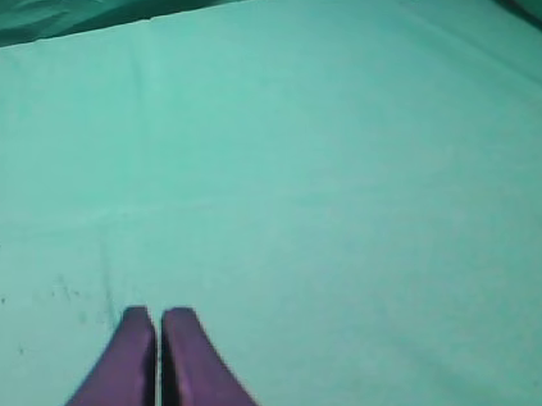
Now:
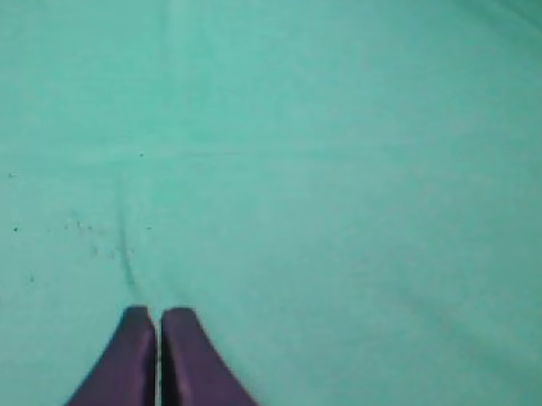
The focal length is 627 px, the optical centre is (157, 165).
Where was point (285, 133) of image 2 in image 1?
[261, 182]
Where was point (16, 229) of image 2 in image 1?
[4, 300]
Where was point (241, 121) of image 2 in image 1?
[218, 172]
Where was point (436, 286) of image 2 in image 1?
[416, 323]
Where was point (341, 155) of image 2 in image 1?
[317, 199]
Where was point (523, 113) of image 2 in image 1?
[488, 144]
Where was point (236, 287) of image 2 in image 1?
[222, 341]
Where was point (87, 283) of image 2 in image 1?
[76, 349]
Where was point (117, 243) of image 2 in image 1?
[103, 306]
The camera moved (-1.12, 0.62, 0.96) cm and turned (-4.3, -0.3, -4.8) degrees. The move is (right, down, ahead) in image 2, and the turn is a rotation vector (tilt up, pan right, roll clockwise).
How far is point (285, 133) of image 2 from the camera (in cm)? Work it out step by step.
Match in image 1: (261, 182)
Lens distortion: small
With the camera's turn undone = (261, 182) rotated by (4.3, 0.3, 4.8) degrees = (265, 144)
Parallax in x = 265 − 285 = -20 px
Pixels from centre = 265 − 157 = 108 px
Depth = (focal length × move right − pixels from centre × move ahead) ÷ parallax = (627 × (-1.12) − 108 × 0.96) ÷ (-20) = (-702.24 − 103.68) ÷ (-20) = -805.92 ÷ (-20) = 40.3 cm
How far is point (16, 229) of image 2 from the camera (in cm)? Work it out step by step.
Match in image 1: (4, 300)
Lens distortion: small
With the camera's turn undone = (4, 300) rotated by (4.3, 0.3, 4.8) degrees = (1, 238)
Parallax in x = 1 − 16 = -15 px
Pixels from centre = 1 − 157 = -156 px
Depth = (focal length × move right − pixels from centre × move ahead) ÷ parallax = (627 × (-1.12) − (-156) × 0.96) ÷ (-15) = (-702.24 − (-149.76)) ÷ (-15) = -552.48 ÷ (-15) = 36.8 cm
